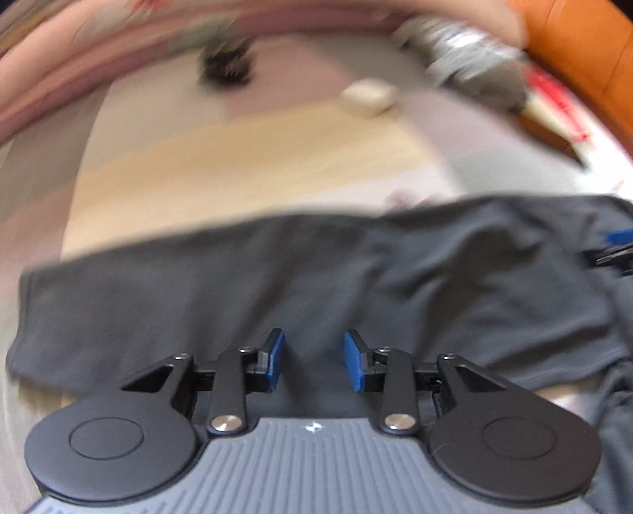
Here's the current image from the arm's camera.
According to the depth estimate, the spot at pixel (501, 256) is 226 mm from the camera.
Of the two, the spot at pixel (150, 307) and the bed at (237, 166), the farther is the bed at (237, 166).
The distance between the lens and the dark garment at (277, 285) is 201 mm.
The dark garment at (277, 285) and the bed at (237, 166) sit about 131 mm from each other.
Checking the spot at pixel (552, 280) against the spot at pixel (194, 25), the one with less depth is the spot at pixel (552, 280).
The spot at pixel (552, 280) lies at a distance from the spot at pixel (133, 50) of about 672 mm.
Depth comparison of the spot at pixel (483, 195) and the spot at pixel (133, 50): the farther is the spot at pixel (133, 50).
